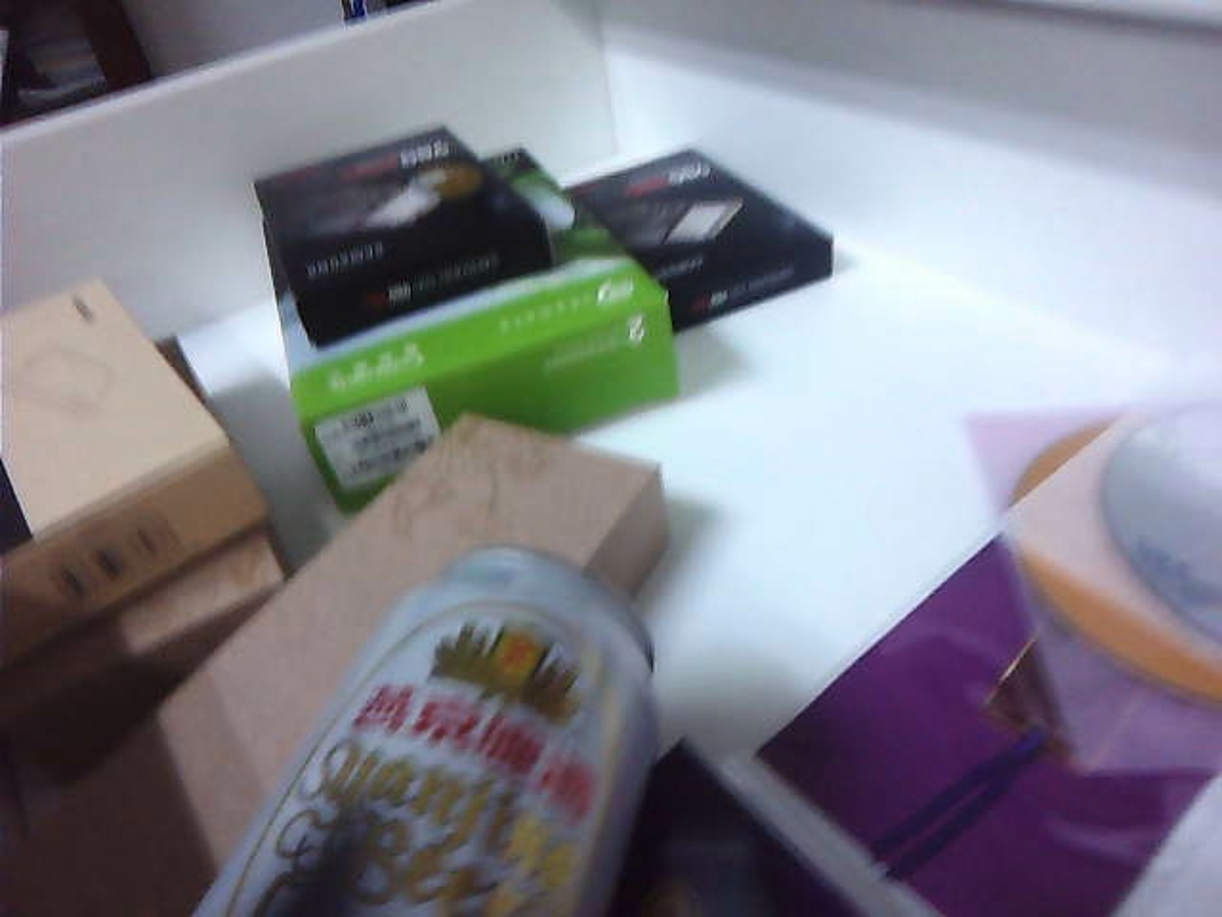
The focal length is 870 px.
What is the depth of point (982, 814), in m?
0.210
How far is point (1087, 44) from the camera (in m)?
0.287
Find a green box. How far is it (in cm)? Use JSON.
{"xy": [499, 365], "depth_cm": 31.2}
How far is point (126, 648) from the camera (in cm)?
24.8
